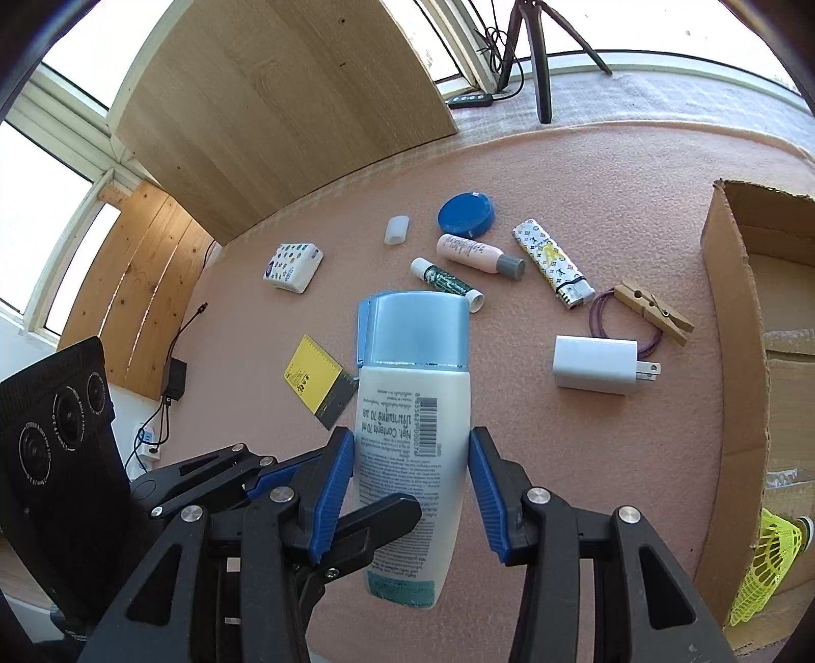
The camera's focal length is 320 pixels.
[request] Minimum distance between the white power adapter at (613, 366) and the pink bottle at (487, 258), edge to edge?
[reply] 6.7 cm
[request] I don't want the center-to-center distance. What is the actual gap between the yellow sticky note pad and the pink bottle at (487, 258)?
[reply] 12.7 cm
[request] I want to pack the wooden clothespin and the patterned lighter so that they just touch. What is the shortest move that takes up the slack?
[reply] 1.4 cm
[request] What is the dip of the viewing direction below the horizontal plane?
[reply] 51 degrees
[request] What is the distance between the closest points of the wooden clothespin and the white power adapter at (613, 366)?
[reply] 2.5 cm
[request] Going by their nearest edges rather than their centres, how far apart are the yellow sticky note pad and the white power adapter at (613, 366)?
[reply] 17.7 cm
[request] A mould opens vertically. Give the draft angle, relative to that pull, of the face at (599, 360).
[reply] 86 degrees
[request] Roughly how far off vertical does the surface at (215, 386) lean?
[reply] 90 degrees
